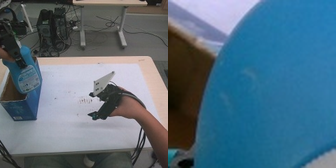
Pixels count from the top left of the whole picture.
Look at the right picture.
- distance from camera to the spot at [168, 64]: 404 mm
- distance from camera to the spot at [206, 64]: 403 mm
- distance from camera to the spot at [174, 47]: 402 mm
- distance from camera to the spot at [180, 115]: 398 mm
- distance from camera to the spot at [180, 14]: 322 mm
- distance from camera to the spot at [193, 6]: 398 mm
